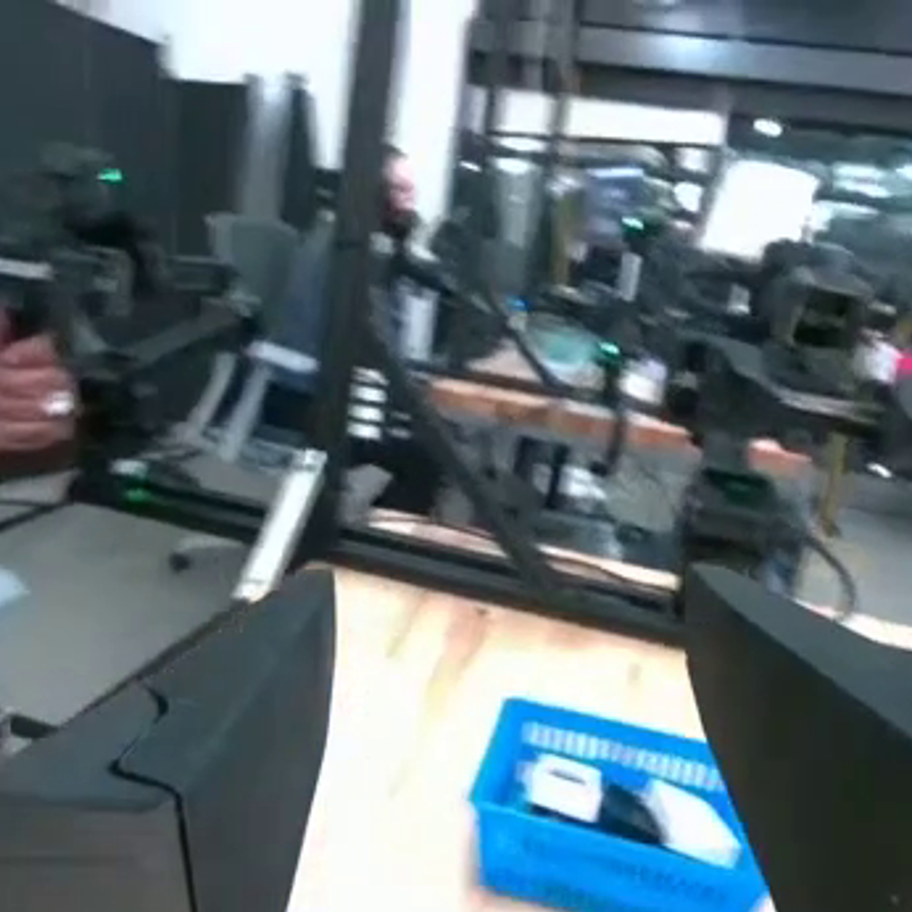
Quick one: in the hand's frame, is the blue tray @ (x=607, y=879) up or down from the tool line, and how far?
Move 0.276 metres down.

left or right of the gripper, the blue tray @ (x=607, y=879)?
Right.

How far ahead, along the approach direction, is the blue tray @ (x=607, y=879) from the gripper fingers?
0.221 metres or so.

